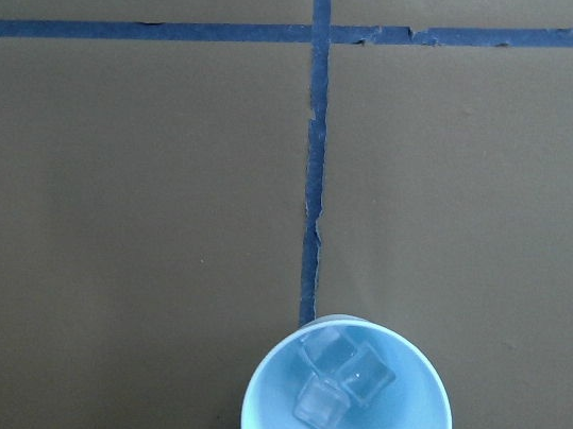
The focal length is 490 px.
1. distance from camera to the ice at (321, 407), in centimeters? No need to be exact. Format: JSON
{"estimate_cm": 25}
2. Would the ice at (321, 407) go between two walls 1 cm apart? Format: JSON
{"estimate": false}
